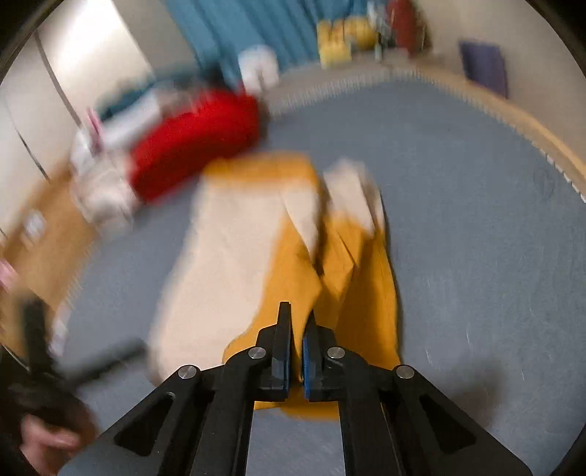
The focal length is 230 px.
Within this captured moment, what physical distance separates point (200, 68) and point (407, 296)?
92.6cm

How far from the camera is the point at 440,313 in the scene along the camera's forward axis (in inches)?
7.94

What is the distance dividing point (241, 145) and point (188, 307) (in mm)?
557

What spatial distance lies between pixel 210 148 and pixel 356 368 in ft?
2.502

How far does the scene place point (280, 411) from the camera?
0.656 feet

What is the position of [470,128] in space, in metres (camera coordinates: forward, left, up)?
(0.368, -0.433, 0.293)

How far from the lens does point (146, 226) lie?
0.684 metres

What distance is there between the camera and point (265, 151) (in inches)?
25.19

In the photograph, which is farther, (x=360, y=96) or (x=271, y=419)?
(x=360, y=96)

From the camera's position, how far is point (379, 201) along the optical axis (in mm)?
319

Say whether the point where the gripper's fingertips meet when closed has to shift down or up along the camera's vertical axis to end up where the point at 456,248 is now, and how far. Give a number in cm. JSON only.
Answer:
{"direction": "up", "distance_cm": 3.6}

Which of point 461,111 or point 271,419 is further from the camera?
point 461,111

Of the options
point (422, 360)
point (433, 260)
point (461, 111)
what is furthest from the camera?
point (461, 111)

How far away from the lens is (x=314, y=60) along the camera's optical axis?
103.6 cm

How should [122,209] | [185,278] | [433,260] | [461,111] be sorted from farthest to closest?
[122,209] → [461,111] → [185,278] → [433,260]

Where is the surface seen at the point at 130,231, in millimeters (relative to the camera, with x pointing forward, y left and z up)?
(736, 654, 65)

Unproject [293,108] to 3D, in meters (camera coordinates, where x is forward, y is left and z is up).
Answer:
(0.858, 0.004, 0.611)

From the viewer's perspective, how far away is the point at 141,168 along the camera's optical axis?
2.215 ft

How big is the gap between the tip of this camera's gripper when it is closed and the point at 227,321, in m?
0.190

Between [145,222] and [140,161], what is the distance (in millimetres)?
238

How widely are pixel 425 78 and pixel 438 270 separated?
3.267 ft

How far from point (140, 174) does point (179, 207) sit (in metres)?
0.279

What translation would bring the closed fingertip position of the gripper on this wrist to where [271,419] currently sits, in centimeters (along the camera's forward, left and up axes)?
(6.8, 2.6, -15.2)

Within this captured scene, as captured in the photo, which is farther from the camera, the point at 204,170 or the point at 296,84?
the point at 296,84

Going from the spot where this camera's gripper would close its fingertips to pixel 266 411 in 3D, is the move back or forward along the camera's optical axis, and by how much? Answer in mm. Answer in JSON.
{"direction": "forward", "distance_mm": 75}

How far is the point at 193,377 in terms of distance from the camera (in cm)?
6.4

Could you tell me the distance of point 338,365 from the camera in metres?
0.075
